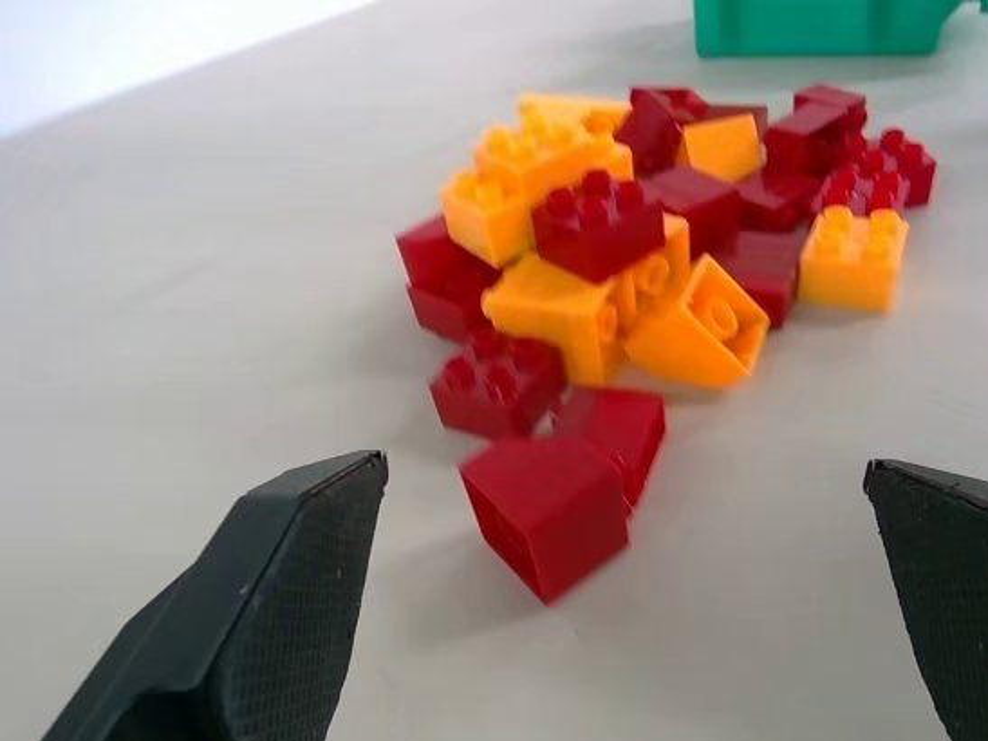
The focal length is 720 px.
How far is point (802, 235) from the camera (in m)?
0.26
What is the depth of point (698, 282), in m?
0.22
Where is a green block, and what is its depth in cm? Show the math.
Position in the image: (732, 28)
Edges: (696, 28), (940, 28)
Span in pixels = 940 - 696 = 244 px
Physical span ≈ 15.0 cm
Distance from the camera = focal length · physical span / span in pixels = 720 · 15.0 / 244 = 44.3 cm
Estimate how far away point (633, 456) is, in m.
0.19
